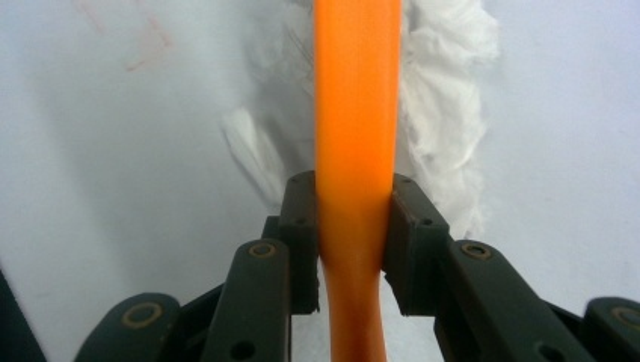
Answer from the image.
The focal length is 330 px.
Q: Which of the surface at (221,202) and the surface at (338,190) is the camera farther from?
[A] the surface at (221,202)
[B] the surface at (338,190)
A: A
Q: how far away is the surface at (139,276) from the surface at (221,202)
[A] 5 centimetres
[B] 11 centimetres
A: A
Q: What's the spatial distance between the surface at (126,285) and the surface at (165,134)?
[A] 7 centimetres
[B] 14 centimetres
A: A
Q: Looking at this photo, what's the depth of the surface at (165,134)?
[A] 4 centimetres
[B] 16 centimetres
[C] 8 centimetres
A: B
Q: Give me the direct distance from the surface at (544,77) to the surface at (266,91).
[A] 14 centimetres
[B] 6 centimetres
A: A
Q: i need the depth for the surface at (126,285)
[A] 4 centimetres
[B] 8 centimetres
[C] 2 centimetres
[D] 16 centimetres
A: D
